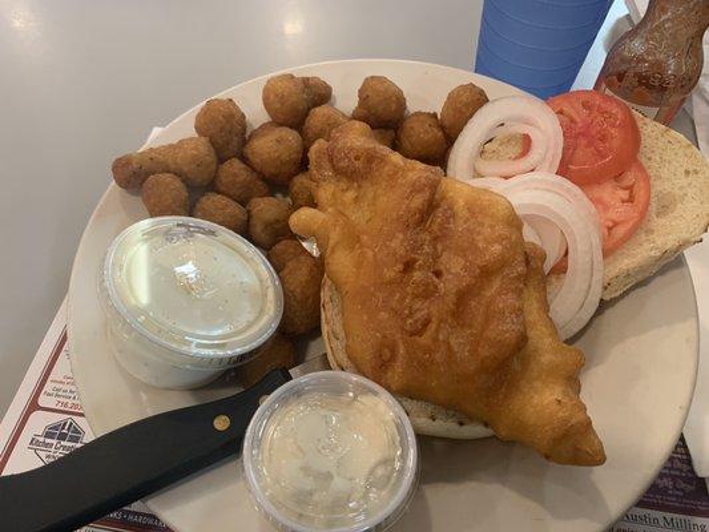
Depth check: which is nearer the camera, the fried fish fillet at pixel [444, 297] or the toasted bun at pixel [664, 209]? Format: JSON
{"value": "fried fish fillet"}

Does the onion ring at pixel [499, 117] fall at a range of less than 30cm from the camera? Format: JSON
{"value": false}

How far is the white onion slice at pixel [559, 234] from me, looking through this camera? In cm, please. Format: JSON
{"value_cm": 46.0}

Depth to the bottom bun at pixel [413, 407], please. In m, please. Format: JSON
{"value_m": 0.436}

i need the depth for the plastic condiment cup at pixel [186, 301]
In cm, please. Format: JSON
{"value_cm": 44.2}

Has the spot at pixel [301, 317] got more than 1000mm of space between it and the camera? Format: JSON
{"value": false}

